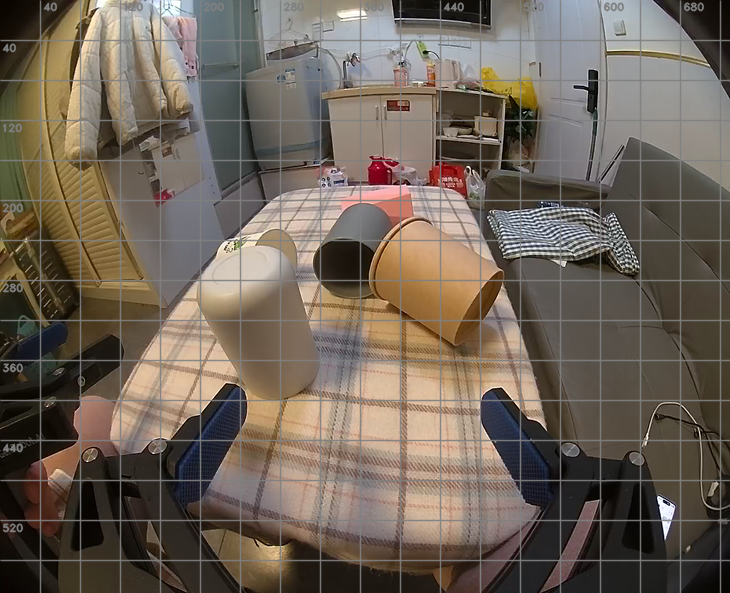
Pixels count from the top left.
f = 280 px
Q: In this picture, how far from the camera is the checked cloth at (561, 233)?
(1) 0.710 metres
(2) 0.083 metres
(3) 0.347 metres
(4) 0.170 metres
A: 1
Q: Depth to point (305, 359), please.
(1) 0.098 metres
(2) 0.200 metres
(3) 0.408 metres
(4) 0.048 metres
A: 2
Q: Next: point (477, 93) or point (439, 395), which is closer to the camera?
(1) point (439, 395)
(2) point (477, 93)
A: 1
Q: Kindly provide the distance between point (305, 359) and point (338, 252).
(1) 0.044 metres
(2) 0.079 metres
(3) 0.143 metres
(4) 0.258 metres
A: 3
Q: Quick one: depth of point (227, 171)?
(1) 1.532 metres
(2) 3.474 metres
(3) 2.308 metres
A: 1
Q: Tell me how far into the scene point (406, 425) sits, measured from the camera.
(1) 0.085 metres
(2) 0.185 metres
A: 2
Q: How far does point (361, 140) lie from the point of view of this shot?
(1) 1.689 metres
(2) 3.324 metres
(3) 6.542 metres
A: 1
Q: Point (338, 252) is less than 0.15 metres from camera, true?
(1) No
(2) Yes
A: 1
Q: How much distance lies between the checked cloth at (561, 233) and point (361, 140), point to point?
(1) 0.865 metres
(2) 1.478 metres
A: 2
